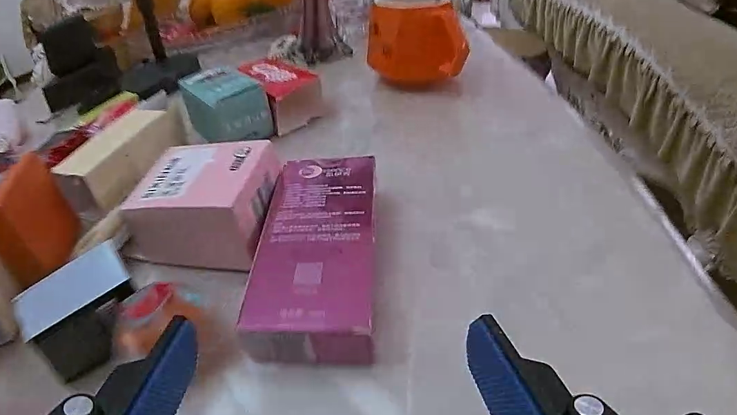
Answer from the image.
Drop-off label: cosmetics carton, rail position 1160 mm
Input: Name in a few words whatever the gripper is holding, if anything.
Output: Nothing
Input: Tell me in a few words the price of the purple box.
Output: Can't tell from the photo
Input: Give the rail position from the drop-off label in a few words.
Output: 1160 mm
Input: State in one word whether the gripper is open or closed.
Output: Open
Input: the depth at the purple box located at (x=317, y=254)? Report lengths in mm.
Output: 192
